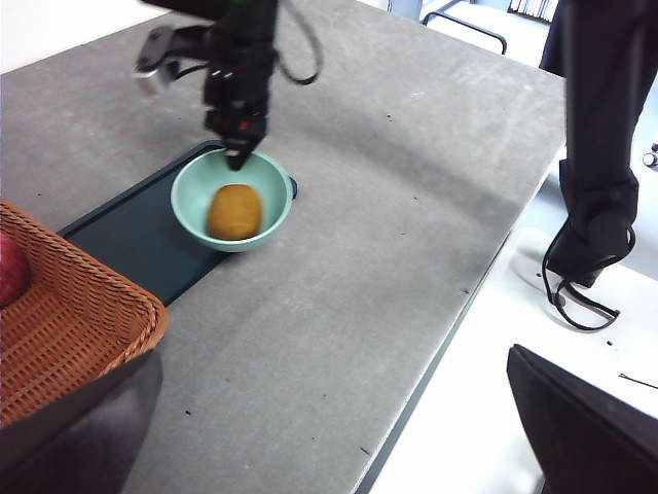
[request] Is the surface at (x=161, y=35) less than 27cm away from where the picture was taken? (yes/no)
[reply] no
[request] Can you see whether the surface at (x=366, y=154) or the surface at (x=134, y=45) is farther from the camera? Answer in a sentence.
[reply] Of the surface at (x=366, y=154) and the surface at (x=134, y=45), the one sitting further away is the surface at (x=134, y=45).
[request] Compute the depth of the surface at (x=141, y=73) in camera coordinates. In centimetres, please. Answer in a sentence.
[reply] The surface at (x=141, y=73) sits 45.2cm from the camera.
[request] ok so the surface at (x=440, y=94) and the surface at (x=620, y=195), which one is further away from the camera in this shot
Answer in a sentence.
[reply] Comparing the surface at (x=440, y=94) with the surface at (x=620, y=195), the object at greater depth is the surface at (x=440, y=94).
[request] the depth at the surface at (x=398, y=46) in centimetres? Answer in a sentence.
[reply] The surface at (x=398, y=46) has a depth from the camera of 95.5cm.
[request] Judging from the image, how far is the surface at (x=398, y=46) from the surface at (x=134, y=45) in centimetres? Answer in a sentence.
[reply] The vector from the surface at (x=398, y=46) to the surface at (x=134, y=45) has a length of 50.5cm.
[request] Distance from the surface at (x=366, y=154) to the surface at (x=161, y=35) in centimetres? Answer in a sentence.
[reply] The surface at (x=366, y=154) lies at a distance from the surface at (x=161, y=35) of about 33.1cm.
